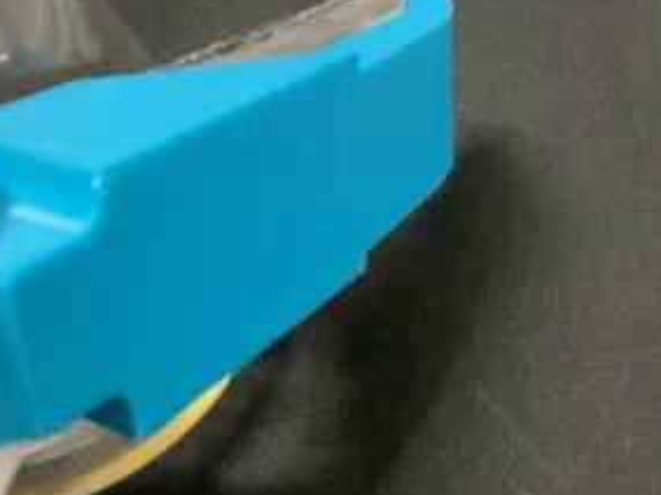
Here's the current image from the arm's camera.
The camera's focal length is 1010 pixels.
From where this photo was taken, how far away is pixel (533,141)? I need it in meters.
0.21 m

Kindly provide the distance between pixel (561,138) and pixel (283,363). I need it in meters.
0.08 m

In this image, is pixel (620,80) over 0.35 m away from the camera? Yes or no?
no

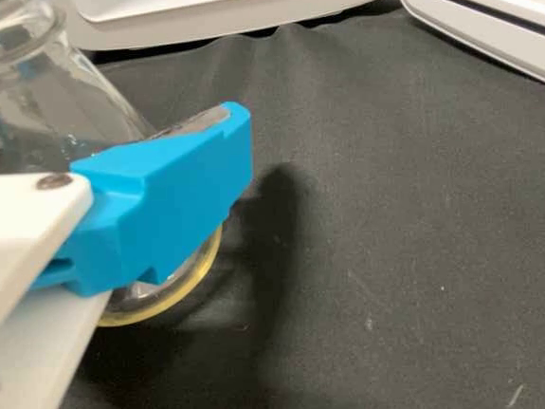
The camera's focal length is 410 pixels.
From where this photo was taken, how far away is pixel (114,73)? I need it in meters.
0.32 m

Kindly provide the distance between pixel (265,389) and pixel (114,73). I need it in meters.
0.26 m

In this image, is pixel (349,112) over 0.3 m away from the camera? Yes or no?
no

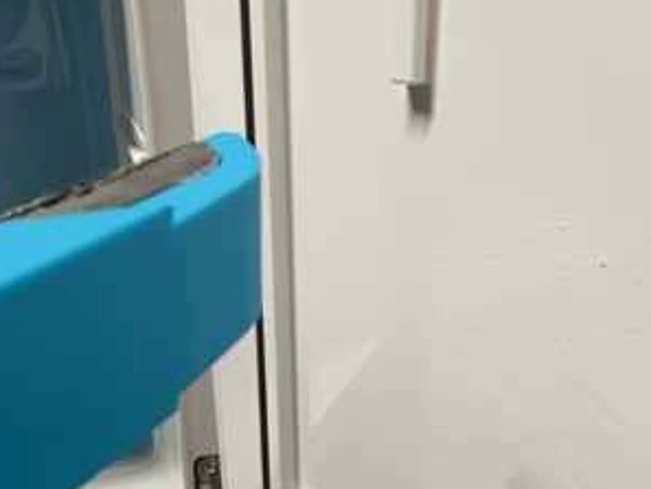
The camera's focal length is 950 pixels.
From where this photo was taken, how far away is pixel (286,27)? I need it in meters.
0.26 m

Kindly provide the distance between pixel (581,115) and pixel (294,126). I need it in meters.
0.09 m

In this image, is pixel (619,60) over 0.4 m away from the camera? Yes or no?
no

